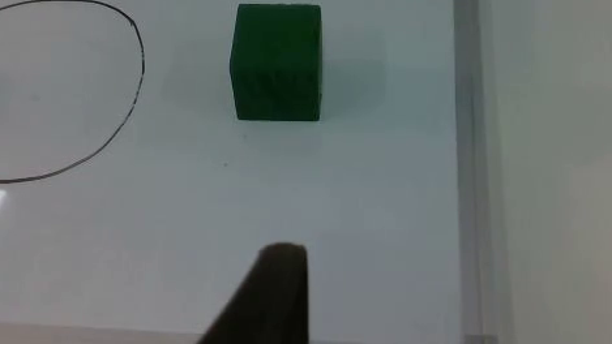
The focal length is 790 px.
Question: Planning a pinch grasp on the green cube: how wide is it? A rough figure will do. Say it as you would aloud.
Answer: five centimetres

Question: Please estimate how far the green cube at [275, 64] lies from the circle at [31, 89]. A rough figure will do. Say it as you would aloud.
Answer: seventeen centimetres

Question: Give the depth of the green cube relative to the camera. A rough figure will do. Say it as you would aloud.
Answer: forty-three centimetres

